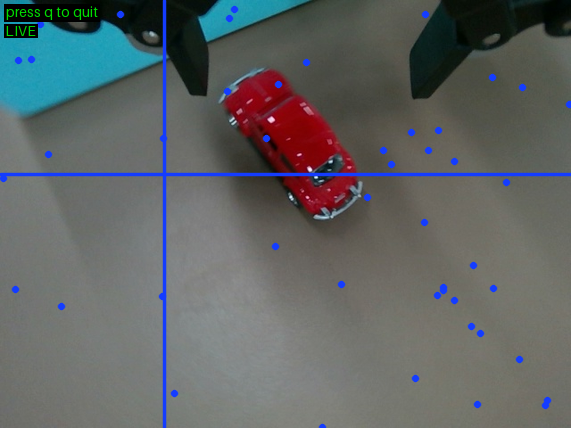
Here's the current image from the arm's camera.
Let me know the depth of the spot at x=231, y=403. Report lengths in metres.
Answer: 0.21 m.
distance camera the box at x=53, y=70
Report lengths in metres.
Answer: 0.25 m.
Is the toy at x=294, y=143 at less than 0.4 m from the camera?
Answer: Yes.
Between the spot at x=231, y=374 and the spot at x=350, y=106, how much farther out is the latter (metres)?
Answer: 0.04 m.
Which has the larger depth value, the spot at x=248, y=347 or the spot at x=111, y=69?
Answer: The spot at x=111, y=69.
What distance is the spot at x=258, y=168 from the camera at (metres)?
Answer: 0.24 m.
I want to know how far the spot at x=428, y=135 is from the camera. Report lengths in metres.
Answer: 0.25 m.
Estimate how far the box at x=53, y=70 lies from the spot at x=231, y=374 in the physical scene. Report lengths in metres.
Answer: 0.25 m.
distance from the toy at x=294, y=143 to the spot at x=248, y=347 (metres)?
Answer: 0.13 m.
